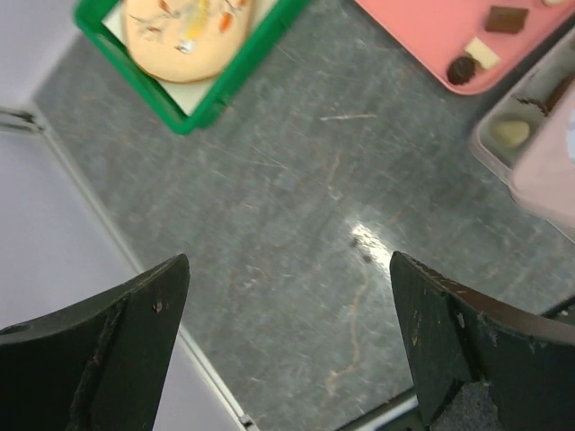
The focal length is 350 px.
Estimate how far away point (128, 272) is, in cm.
56.6
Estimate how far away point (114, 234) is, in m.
0.561
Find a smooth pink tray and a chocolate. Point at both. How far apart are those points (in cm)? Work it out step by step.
Smooth pink tray: pixel (434, 29), depth ≈ 39.1 cm
Chocolate: pixel (504, 20), depth ≈ 35.8 cm
Gap across the image ≈ 6.0 cm
Depth gap = 39.1 - 35.8 = 3.3 cm
Total distance = √(gap across the image² + depth gap²) = √(6.0² + 3.3²) = 6.8 cm
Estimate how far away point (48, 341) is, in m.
0.064
